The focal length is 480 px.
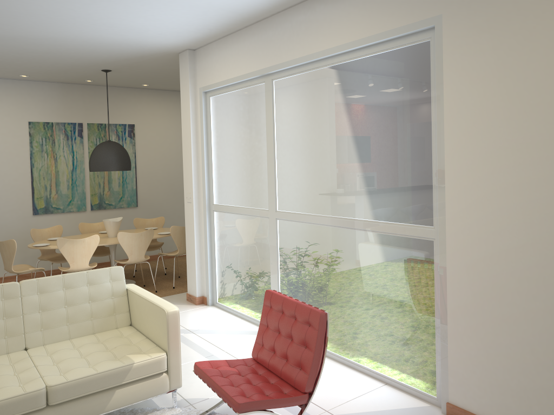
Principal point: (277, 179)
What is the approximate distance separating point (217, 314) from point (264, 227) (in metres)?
1.36

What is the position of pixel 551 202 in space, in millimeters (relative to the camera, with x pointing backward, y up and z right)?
(-2664, -132, 1524)

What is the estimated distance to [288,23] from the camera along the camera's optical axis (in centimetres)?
445

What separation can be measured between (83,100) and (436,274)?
6846 mm

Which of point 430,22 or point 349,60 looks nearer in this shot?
point 430,22

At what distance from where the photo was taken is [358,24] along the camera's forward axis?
3.75m

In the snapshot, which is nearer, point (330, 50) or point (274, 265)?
point (330, 50)

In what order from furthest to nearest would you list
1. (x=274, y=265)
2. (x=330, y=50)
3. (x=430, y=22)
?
1. (x=274, y=265)
2. (x=330, y=50)
3. (x=430, y=22)

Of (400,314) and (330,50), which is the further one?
(330,50)

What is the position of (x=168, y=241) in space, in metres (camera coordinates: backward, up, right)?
(-9.12, -1.18, -2.06)

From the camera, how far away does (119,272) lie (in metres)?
4.01

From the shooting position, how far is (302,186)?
4493mm

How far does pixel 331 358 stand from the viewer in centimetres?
425

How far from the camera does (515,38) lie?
9.13ft

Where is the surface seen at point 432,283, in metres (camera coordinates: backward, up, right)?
(-3.39, -0.74, 1.10)

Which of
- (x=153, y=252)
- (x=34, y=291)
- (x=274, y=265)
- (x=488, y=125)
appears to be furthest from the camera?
(x=153, y=252)

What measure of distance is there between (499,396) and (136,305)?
2.67m

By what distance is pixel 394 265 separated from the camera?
366 centimetres

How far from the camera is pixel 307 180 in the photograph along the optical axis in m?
4.43

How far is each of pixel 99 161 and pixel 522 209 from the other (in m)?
5.69

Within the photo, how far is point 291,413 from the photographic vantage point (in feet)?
11.0

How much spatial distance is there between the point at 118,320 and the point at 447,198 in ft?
8.96

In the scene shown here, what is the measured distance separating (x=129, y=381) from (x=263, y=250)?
213 cm
